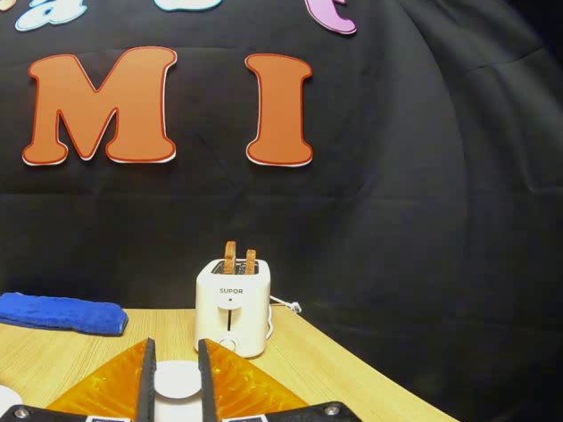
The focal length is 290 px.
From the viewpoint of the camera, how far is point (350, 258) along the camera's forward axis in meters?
0.682

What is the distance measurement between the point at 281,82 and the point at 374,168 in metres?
0.308

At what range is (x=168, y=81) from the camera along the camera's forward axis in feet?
1.754

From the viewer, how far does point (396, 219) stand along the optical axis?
0.646m

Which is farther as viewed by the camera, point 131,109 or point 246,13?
point 246,13

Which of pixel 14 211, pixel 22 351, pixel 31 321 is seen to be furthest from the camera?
pixel 14 211

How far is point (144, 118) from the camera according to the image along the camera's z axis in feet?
1.735

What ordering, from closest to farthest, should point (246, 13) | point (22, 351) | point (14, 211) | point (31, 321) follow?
point (22, 351)
point (31, 321)
point (14, 211)
point (246, 13)

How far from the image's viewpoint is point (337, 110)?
25.35 inches

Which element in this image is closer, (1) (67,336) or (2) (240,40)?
(1) (67,336)

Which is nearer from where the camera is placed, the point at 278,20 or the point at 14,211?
the point at 14,211

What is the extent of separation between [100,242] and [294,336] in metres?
0.477

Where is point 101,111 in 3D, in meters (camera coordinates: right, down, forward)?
(-0.372, -0.256, 0.496)

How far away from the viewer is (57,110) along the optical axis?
457 millimetres

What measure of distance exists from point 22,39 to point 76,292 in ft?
2.655

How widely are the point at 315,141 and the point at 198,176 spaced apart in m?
0.280

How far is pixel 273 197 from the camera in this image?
634 millimetres

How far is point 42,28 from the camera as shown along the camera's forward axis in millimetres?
408

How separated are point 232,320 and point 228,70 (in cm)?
57.7

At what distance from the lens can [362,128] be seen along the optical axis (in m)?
0.660

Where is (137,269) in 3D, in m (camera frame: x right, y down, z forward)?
(-0.315, 0.154, 0.567)

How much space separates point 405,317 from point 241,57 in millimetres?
795

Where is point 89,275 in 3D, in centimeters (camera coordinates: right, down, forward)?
(-42.8, 17.4, 52.9)
